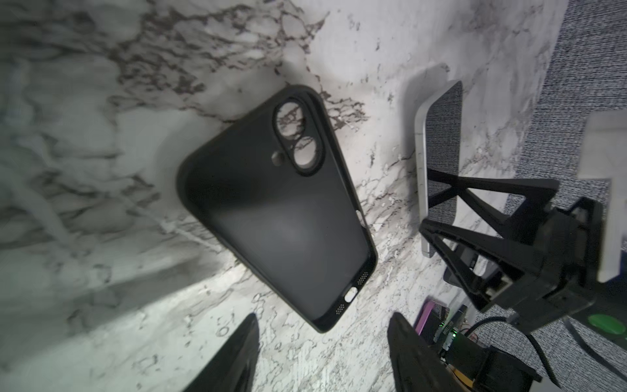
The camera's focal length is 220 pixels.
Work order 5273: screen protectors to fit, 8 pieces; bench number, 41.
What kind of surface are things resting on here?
A white and grey marble-patterned surface
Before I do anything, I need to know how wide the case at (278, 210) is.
8.0 centimeters
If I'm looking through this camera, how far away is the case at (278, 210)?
12.0 centimeters
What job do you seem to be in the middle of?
It looks like I'm putting a phone into its case, or have just taken it out.
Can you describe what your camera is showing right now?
A black phone case lies on a marble-patterned surface, with a phone-like object held in another black gripper on the right and the tips of my own dark fingers at the bottom.
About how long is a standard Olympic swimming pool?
50 metres
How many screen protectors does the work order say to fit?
The work order says to fit 8 screen protectors.
